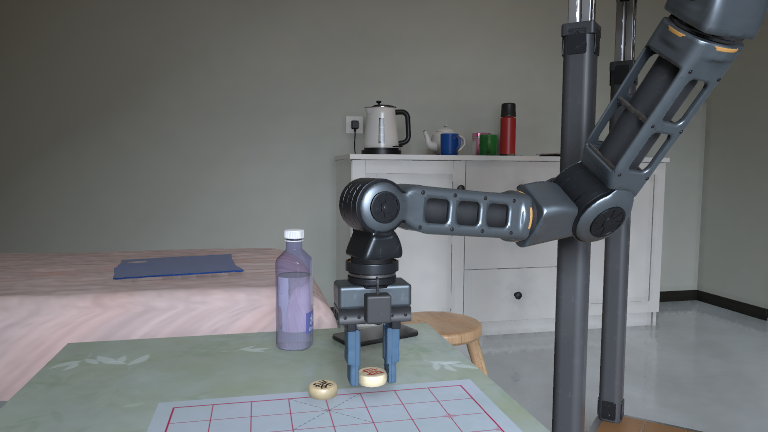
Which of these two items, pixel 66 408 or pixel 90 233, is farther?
pixel 90 233

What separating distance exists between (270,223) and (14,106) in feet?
3.89

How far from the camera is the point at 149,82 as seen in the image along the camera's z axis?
258.2 cm

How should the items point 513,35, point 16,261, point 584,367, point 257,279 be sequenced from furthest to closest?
1. point 513,35
2. point 16,261
3. point 257,279
4. point 584,367

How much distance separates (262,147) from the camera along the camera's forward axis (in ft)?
8.91

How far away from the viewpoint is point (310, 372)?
0.89 m

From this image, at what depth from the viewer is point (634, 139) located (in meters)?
0.78

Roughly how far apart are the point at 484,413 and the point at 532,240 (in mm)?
257

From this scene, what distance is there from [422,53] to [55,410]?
2.43m

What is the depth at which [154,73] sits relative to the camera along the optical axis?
2583 mm

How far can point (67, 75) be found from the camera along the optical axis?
250.6 centimetres

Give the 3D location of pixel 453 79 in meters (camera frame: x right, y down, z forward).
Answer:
(0.348, -0.683, 2.897)

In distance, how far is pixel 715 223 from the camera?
10.462 ft

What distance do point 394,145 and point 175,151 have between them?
1.00m

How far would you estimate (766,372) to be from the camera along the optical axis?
2140mm

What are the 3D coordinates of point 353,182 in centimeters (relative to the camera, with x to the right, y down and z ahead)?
(-4.0, -4.4, 75.5)

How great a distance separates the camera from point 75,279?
4.825 feet

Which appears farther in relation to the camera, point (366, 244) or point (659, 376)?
point (659, 376)

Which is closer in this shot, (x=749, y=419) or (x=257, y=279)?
(x=257, y=279)

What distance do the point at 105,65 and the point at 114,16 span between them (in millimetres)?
216

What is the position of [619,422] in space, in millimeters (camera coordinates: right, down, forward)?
(562, 493, 1381)

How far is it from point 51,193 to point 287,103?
1105mm

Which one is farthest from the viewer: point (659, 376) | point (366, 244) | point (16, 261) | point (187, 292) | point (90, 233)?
point (90, 233)
